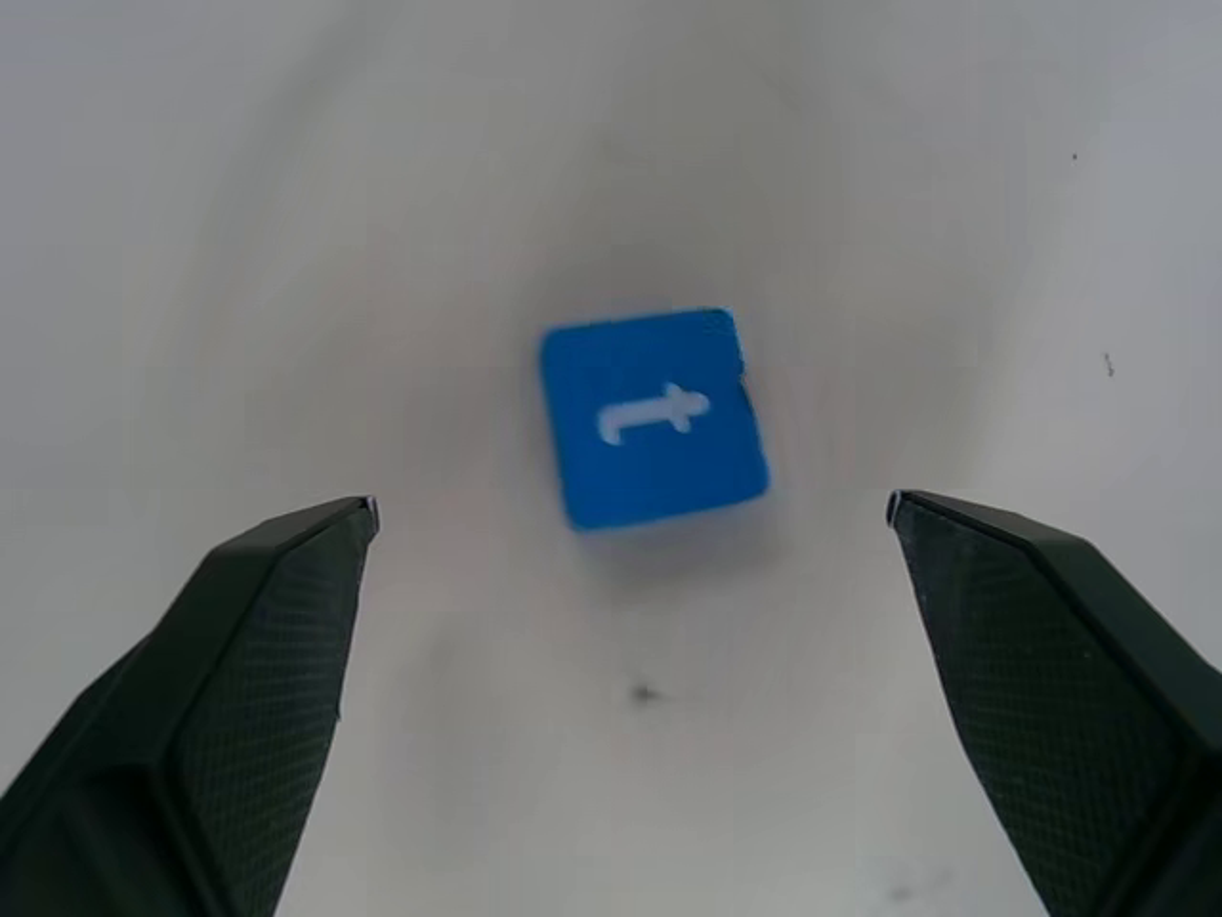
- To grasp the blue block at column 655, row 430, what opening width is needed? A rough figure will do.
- About 3cm.
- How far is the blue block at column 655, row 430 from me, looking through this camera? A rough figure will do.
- About 12cm.
